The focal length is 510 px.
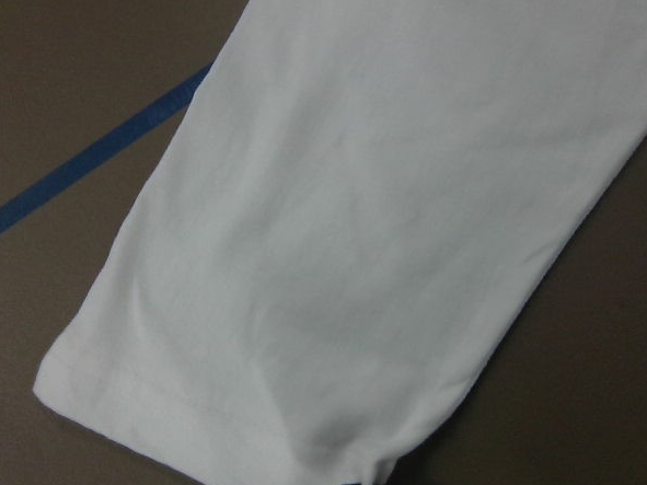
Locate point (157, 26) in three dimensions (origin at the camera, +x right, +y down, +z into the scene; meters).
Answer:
(-0.070, -0.090, 0.214)

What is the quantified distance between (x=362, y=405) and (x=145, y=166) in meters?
0.121

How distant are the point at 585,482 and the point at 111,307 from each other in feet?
0.544

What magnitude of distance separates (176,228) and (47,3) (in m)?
0.126

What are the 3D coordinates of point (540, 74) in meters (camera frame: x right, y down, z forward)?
(0.078, -0.060, 0.181)

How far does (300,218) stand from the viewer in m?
0.181

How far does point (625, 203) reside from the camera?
169 mm

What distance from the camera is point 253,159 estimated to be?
189 mm

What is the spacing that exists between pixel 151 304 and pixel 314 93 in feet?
0.323

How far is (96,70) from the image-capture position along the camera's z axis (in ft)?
0.696

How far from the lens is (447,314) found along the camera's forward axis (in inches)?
6.57

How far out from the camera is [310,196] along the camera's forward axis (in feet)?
0.599

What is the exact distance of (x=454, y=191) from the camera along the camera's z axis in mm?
175

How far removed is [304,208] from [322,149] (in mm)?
24

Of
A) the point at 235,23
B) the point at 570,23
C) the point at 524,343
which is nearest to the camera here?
the point at 524,343

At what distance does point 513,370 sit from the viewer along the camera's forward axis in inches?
6.36

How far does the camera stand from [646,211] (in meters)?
0.168

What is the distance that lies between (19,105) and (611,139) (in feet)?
0.753

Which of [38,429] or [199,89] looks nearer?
[38,429]

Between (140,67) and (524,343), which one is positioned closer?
(524,343)

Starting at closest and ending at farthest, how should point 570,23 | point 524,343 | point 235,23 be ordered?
point 524,343 < point 570,23 < point 235,23

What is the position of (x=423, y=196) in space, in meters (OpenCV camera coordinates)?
(0.035, -0.016, 0.176)

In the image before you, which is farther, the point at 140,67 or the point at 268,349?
the point at 140,67
